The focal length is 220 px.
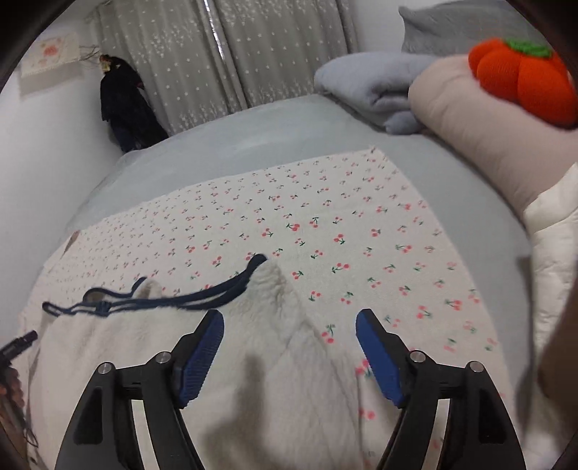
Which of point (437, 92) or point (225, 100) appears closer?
point (437, 92)

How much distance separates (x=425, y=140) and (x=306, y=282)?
43.7 cm

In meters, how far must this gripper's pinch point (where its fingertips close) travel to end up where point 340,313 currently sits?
0.062

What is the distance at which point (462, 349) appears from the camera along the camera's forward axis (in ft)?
0.408

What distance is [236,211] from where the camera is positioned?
0.997 ft

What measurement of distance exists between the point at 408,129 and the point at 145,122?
2058 mm

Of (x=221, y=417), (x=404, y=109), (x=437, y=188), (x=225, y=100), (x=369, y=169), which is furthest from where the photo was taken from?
(x=225, y=100)

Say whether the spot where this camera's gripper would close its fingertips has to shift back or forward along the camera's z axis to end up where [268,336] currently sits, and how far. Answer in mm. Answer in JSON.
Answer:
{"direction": "forward", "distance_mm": 36}

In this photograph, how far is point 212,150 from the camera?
1.905ft

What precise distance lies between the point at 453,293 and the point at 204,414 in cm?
22.9

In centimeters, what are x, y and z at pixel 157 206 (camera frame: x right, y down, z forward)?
(-26.6, -9.2, 37.8)

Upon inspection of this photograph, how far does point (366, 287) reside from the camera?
18.6cm

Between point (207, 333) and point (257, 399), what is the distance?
0.254ft

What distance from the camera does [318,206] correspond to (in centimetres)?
27.7

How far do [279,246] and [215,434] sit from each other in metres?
0.191

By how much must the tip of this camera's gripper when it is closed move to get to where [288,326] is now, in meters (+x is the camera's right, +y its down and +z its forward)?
(-0.004, 0.021, 0.039)

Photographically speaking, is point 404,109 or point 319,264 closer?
point 319,264

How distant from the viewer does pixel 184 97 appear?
4.806 ft

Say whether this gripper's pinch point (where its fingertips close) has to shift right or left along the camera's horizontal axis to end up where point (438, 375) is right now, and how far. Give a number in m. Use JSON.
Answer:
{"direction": "right", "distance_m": 0.054}

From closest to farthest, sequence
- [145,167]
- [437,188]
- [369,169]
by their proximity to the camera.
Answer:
[437,188], [369,169], [145,167]

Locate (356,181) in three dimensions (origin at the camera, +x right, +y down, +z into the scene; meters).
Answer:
(0.095, -0.104, 0.301)

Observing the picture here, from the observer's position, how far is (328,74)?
662 millimetres

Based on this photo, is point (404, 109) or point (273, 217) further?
point (404, 109)

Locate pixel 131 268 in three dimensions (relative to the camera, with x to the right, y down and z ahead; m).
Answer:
(-0.234, 0.022, 0.263)

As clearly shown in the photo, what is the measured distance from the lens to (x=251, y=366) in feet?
0.494

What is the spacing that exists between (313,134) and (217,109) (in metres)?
1.674

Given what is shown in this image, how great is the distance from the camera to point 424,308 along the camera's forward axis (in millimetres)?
158
